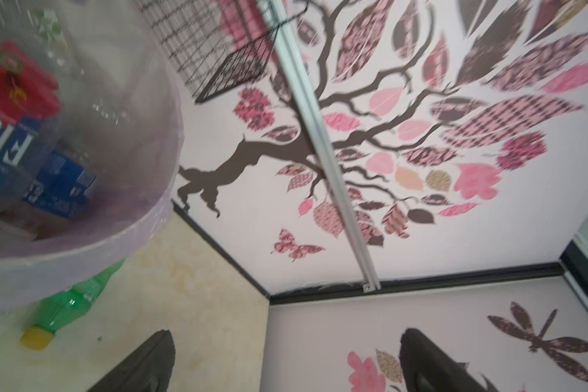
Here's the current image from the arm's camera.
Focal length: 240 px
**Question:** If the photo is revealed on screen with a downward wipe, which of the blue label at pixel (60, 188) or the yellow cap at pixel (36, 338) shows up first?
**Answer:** the blue label

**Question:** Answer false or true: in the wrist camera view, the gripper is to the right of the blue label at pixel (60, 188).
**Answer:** true

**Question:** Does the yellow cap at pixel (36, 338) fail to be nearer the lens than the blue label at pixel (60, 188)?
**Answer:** yes

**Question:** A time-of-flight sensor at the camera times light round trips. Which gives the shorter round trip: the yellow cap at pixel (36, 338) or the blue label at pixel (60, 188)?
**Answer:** the blue label

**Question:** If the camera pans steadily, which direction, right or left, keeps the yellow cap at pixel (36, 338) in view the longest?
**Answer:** left

